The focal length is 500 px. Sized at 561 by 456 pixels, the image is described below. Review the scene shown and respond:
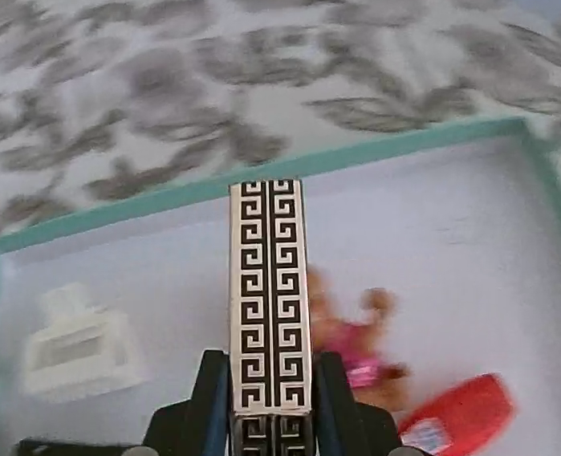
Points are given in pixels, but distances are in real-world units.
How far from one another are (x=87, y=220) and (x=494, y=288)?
20.2 cm

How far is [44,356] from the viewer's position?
20.4 centimetres

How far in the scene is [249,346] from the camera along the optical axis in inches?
4.57

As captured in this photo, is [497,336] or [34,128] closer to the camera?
[497,336]

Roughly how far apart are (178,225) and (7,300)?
0.108 meters

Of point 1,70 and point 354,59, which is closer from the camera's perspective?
point 354,59

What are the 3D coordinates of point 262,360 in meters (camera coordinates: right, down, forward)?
(-0.004, 0.031, 0.114)

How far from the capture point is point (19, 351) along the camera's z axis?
23.5 centimetres

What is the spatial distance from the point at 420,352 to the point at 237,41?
0.227 m

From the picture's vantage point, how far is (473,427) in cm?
17.0

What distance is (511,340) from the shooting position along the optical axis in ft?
0.661

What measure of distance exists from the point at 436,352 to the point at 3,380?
0.219m

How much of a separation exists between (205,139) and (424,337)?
165 millimetres

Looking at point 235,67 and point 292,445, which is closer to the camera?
point 292,445

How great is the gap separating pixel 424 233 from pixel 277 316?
0.442 ft

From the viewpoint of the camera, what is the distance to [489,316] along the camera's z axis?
0.209 m

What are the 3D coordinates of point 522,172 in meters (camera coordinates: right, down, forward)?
(0.125, -0.029, 0.233)

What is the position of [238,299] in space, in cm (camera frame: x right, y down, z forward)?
(-1.0, 1.8, 12.2)

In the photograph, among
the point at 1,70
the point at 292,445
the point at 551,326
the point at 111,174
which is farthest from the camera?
the point at 1,70

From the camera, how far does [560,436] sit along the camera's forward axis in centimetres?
17.7

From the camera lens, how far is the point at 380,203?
0.795ft

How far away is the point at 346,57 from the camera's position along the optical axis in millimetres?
295

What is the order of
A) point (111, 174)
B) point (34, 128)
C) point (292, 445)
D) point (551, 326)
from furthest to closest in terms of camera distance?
point (34, 128) > point (111, 174) > point (551, 326) > point (292, 445)
